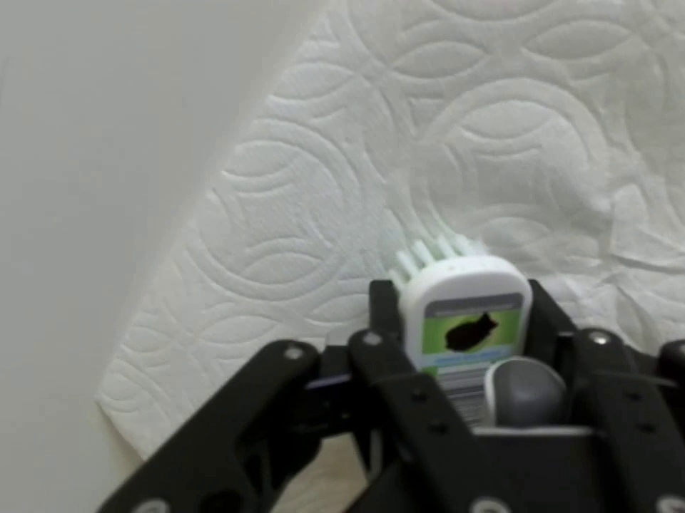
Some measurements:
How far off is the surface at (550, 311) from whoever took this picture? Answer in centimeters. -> 14.1 cm
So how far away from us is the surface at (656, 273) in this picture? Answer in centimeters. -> 15.2 cm
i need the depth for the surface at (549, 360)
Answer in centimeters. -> 13.6 cm
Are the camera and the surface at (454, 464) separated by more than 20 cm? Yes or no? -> No
